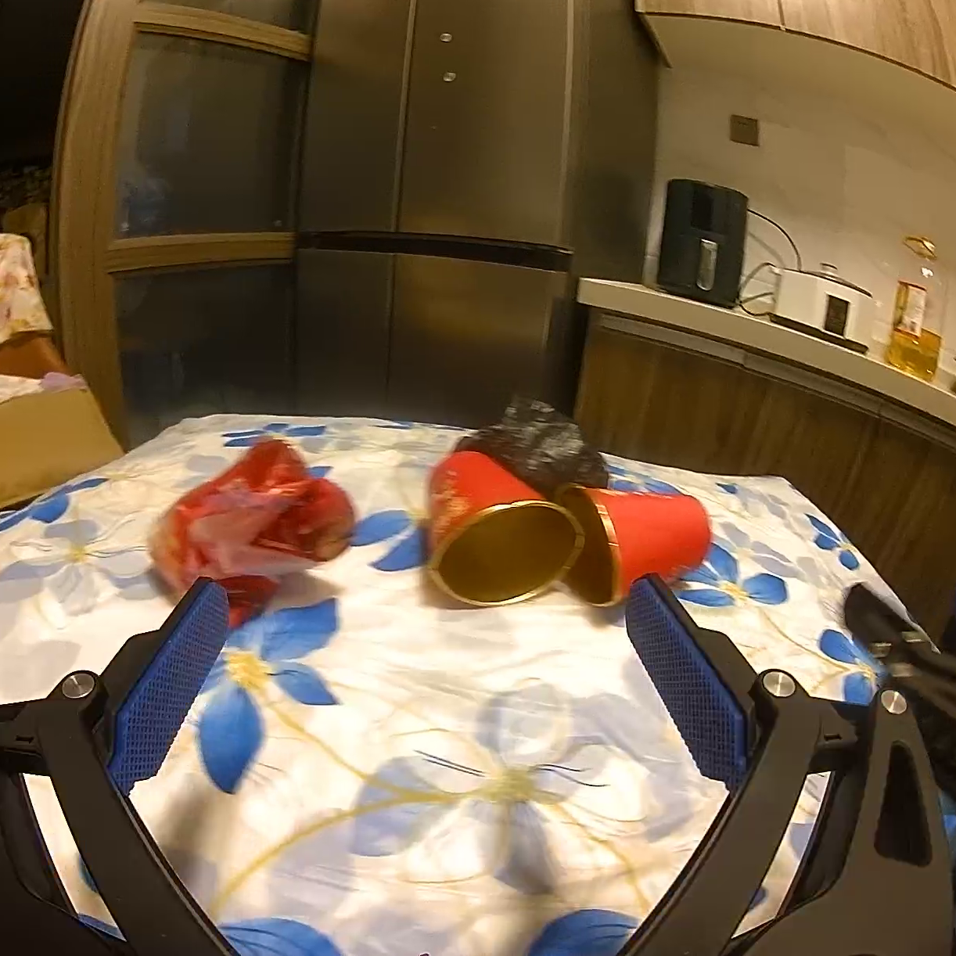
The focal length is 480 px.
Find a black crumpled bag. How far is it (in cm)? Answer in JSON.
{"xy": [544, 440], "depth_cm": 32.6}
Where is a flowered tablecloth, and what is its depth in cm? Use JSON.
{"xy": [429, 721], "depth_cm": 17.8}
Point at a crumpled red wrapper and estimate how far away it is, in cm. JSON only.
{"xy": [253, 522], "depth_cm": 20.4}
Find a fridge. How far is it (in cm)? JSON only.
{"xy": [437, 173], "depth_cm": 84.0}
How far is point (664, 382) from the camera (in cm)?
83.7
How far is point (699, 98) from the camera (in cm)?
96.7
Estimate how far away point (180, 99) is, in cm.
80.7
